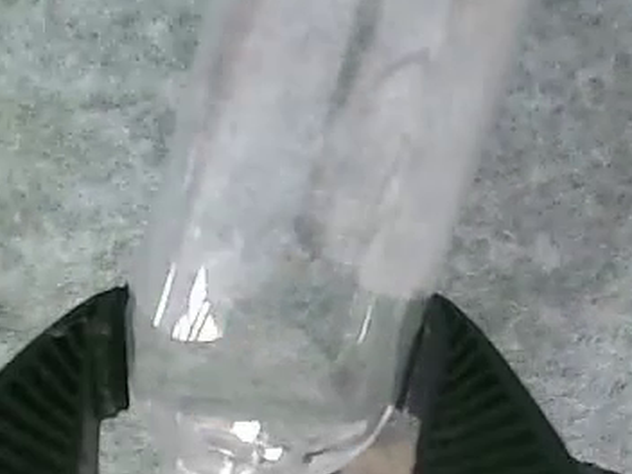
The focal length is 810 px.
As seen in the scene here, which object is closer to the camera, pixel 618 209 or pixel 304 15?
pixel 304 15

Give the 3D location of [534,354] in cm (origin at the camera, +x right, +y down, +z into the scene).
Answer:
(5.7, 3.1, 21.9)

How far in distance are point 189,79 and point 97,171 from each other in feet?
0.10

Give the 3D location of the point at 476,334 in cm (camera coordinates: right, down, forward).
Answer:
(2.4, 1.5, 12.6)

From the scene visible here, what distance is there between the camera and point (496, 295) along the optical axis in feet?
0.68

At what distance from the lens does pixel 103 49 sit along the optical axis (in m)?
0.16

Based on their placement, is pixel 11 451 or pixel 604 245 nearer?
pixel 11 451

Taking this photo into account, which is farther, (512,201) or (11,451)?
(512,201)

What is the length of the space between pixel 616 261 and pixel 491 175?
43mm

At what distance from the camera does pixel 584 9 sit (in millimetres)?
166

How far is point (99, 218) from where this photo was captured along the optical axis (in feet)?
0.61

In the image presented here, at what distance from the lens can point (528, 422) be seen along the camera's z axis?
4.21 inches

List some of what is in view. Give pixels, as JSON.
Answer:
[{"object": "uncapped bottle", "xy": [368, 65]}]

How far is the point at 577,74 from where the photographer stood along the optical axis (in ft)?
0.57

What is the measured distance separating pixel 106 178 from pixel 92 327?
66 mm

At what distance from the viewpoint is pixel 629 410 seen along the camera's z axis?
0.23 m

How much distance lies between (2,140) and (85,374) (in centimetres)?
8.1

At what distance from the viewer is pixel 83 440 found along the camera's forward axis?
10.2 cm
